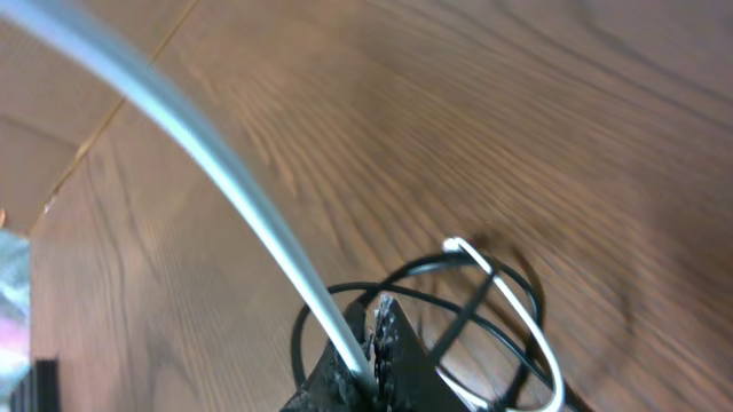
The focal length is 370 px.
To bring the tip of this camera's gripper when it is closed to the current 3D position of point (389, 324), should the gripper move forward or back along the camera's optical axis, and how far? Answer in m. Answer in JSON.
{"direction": "back", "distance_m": 0.017}

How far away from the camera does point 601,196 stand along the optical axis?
0.21 metres

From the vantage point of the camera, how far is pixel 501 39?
0.914 ft

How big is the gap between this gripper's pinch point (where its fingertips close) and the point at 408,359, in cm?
3.3

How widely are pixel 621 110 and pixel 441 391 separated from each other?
228 mm

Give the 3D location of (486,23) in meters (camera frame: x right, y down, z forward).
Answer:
(0.097, -0.143, 0.292)

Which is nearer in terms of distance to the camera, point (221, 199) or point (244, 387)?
point (244, 387)

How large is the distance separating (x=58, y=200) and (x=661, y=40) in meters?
0.88

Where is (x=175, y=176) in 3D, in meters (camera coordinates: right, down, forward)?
(-0.239, -0.035, 0.473)

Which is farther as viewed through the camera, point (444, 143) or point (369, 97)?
point (369, 97)

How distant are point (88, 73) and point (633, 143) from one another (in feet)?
2.53

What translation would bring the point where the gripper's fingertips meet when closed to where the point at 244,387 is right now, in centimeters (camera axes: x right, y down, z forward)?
(-9.5, 11.2, 20.1)

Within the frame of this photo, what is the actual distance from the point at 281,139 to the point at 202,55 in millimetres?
286

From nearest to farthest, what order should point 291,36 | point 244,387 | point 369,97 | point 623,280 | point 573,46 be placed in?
point 623,280 → point 573,46 → point 244,387 → point 369,97 → point 291,36

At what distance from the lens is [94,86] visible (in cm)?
64.0

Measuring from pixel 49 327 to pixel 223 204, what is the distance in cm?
36.4

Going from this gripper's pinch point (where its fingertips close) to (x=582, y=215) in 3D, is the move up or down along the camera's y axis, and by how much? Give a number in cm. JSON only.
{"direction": "up", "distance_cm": 2.8}

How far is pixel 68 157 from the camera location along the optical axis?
2.229 feet

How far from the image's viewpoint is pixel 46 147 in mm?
652

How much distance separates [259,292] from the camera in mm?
323

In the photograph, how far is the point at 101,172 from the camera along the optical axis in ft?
2.02

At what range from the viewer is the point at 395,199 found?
0.918 feet

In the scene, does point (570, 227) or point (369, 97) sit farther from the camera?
point (369, 97)

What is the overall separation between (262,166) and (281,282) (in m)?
0.13

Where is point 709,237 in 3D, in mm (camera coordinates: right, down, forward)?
(165, 16, 175)

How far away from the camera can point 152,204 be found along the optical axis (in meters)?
0.48

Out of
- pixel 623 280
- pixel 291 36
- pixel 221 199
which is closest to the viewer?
pixel 623 280
